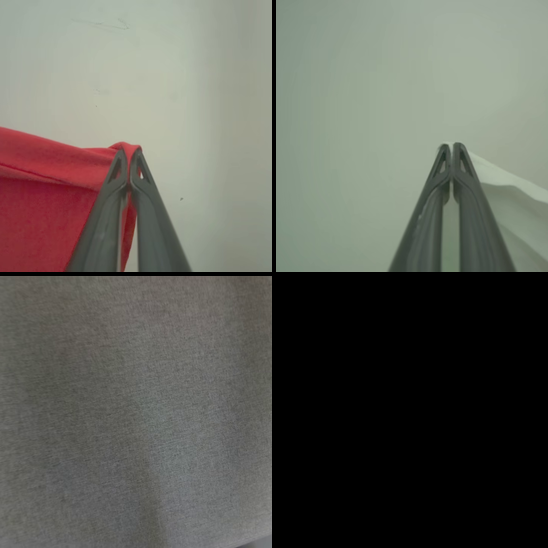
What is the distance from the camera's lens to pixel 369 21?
1.535ft

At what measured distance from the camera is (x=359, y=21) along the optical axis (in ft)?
1.529

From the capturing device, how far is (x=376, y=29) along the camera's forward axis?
0.466 m

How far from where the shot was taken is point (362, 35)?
0.460 m

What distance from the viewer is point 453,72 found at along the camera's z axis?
0.493 m

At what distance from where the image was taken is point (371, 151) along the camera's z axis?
17.83 inches

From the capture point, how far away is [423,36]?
488 mm

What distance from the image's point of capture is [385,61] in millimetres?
463

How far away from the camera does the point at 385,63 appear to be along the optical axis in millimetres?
461
